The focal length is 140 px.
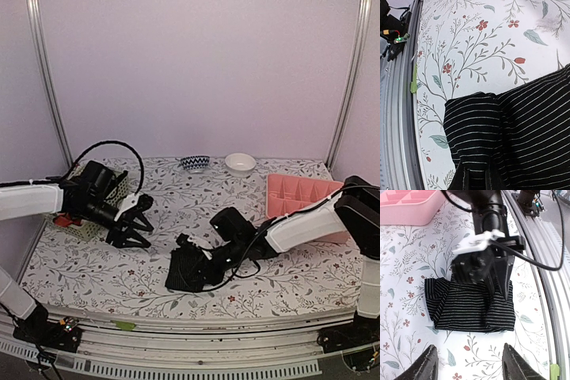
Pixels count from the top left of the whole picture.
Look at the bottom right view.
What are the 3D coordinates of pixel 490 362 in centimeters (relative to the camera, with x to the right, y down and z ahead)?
(2.7, 13.1, 20.3)

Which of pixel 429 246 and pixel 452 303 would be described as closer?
pixel 452 303

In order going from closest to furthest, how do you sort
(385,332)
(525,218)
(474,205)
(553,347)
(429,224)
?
1. (474,205)
2. (385,332)
3. (553,347)
4. (429,224)
5. (525,218)

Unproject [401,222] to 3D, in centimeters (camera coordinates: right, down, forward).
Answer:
(-22.7, -19.1, 34.3)

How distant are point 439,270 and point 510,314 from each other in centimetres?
17.2

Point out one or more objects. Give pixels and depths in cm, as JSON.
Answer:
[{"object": "underwear", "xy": [467, 308], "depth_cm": 23.1}, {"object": "tray", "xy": [403, 205], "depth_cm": 28.4}]

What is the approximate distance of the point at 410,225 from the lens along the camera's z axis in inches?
14.03

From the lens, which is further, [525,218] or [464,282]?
[525,218]

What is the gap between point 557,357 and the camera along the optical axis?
0.729 ft

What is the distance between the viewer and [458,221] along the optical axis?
37.4cm

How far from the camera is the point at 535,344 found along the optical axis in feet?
0.72

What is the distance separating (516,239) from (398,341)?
25.6cm

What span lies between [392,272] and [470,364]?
0.26 meters

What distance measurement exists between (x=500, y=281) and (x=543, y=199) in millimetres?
645

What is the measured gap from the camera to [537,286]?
0.31m

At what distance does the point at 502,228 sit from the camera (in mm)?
185

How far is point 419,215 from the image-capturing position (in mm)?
319

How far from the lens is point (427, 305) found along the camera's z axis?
22.9 cm
